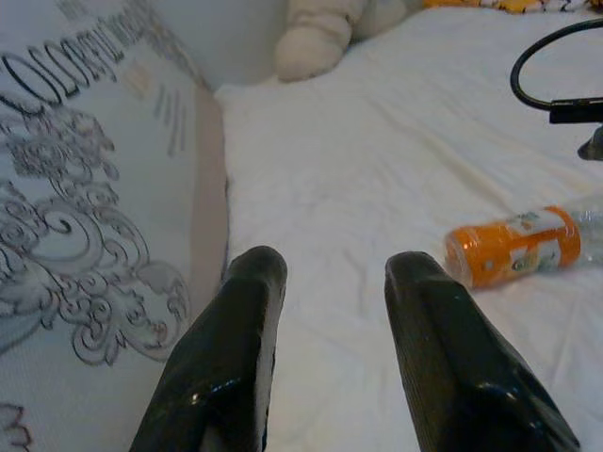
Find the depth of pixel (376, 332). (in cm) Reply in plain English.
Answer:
Along the camera's viewing axis, pixel (376, 332) is 35.8 cm out.
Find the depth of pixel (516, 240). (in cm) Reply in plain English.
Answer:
Along the camera's viewing axis, pixel (516, 240) is 34.1 cm out.
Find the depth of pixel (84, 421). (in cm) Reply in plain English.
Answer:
Along the camera's viewing axis, pixel (84, 421) is 21.7 cm out.
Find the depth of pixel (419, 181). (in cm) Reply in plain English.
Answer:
Along the camera's viewing axis, pixel (419, 181) is 51.6 cm out.
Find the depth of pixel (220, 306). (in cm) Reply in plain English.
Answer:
Along the camera's viewing axis, pixel (220, 306) is 7.1 cm out.
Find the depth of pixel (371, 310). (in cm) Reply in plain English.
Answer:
Along the camera's viewing axis, pixel (371, 310) is 37.8 cm out.
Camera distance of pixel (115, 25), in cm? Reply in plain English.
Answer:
The distance from the camera to pixel (115, 25) comes out to 68.6 cm.
